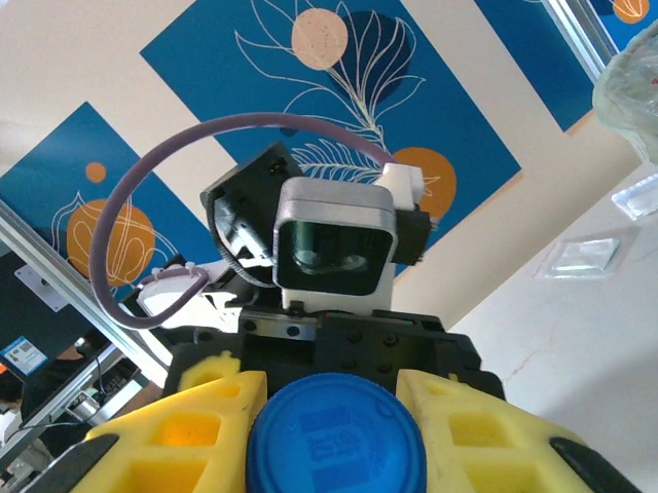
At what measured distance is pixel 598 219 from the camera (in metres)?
0.717

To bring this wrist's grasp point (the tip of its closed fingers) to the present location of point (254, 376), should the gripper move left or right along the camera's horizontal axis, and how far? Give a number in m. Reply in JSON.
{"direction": "left", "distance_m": 0.017}

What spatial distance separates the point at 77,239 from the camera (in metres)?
0.736

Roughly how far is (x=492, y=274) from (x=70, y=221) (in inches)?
32.23

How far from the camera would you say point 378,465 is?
65mm

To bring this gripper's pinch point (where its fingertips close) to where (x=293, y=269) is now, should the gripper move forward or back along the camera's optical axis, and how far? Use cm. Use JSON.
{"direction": "forward", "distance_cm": 6.3}

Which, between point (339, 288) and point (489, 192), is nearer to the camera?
point (339, 288)

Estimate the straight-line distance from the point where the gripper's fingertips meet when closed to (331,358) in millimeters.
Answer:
79

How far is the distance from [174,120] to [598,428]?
0.756m

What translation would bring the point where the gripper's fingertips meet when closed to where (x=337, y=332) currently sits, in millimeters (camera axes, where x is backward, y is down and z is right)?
(-75, 2, 3)

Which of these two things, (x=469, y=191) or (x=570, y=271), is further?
(x=469, y=191)

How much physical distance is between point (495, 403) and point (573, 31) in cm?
89.6

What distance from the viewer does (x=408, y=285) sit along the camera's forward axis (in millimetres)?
810

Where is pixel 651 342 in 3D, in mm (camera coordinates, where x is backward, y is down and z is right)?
(-468, 113, 380)

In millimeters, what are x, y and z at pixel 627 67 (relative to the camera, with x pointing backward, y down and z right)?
(-429, -192, 322)

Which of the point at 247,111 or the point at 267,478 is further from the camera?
the point at 247,111

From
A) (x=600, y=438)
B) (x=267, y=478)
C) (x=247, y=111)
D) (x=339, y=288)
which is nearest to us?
(x=267, y=478)

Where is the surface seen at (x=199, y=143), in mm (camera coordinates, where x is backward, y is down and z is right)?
(-722, -185, -228)

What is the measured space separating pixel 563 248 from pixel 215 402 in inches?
30.62

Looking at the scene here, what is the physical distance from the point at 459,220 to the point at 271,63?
0.458m

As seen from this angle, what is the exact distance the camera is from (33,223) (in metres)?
0.723

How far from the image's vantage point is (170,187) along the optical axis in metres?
0.732

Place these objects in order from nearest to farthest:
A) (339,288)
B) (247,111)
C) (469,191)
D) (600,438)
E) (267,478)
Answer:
(267,478)
(339,288)
(600,438)
(247,111)
(469,191)

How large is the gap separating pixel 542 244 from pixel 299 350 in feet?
2.578

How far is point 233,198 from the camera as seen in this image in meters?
0.220

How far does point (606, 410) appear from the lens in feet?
1.450

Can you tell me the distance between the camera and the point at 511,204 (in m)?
0.804
